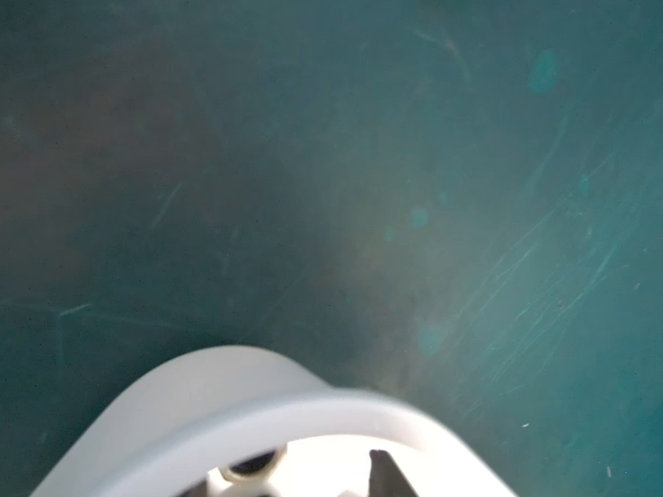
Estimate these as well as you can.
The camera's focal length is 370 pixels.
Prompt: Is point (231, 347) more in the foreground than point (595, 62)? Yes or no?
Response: Yes.

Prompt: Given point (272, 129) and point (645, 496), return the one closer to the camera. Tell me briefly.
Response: Point (272, 129), I think.

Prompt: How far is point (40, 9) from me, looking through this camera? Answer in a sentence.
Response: That's 3.1 inches.

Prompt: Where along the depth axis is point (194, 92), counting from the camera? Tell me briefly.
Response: Estimated at 3.8 inches.

